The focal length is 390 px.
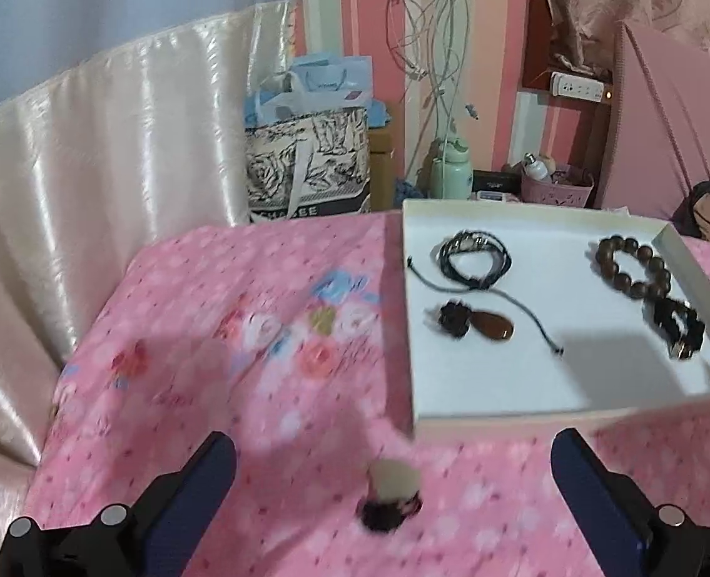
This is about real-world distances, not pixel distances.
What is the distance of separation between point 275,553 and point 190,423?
0.370 feet

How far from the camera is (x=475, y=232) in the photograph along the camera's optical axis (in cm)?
35.1

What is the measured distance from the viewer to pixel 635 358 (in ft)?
0.847

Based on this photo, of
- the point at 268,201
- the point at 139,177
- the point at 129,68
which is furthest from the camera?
the point at 268,201

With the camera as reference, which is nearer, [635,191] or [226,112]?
[226,112]

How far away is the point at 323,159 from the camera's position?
1.964ft

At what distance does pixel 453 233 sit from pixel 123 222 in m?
0.371

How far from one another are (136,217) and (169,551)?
1.456 ft

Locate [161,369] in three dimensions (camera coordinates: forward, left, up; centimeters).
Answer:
(27.8, 15.6, -6.1)

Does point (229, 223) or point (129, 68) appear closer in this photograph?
point (129, 68)

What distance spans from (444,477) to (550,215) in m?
0.290

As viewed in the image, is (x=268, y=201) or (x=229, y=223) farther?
(x=268, y=201)

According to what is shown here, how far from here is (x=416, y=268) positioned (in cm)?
35.0

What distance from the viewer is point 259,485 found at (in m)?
0.214

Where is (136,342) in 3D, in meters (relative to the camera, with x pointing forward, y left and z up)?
(0.302, 0.195, -0.042)

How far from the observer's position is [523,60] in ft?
2.559

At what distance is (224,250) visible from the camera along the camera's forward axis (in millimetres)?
393

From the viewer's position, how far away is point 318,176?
2.001ft

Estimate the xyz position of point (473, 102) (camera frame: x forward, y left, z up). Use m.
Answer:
(0.881, -0.289, 0.485)

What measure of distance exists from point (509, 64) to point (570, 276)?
0.742 m

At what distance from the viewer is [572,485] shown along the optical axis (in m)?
0.081

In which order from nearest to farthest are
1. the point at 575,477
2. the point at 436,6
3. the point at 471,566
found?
the point at 575,477 → the point at 471,566 → the point at 436,6

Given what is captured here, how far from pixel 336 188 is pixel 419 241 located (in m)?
0.291
